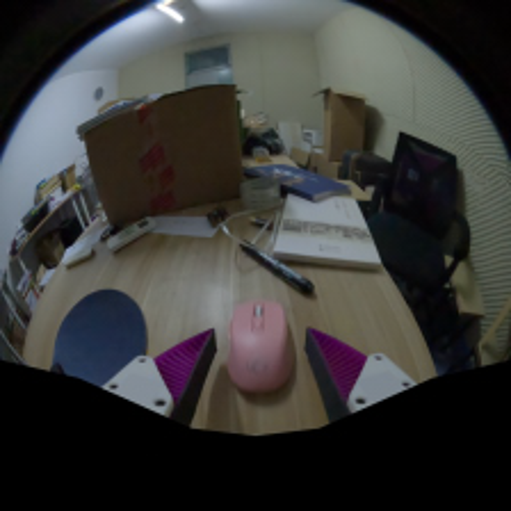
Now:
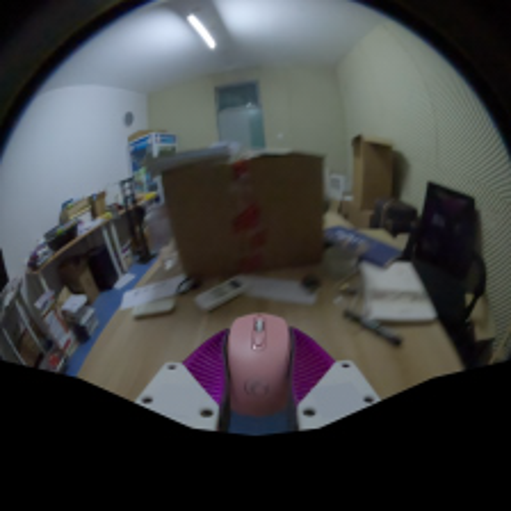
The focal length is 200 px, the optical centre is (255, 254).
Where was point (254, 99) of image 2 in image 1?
[225, 60]
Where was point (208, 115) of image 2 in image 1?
[177, 78]
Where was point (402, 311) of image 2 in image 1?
[323, 248]
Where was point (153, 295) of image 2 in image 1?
[84, 246]
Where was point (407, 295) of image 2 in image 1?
[336, 230]
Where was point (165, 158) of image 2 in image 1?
[91, 121]
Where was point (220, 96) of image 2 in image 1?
[190, 60]
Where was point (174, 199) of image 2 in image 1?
[94, 153]
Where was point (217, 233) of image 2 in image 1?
[129, 176]
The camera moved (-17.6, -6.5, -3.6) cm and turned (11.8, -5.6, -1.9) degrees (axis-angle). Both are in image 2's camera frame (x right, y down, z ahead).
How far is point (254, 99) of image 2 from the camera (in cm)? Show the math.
Same point in image 1: (225, 60)
Lens distortion: too large to triangulate
Estimated depth: about 286.3 cm
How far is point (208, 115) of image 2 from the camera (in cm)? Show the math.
Same point in image 1: (177, 78)
Lens distortion: too large to triangulate
Estimated depth: about 306.1 cm
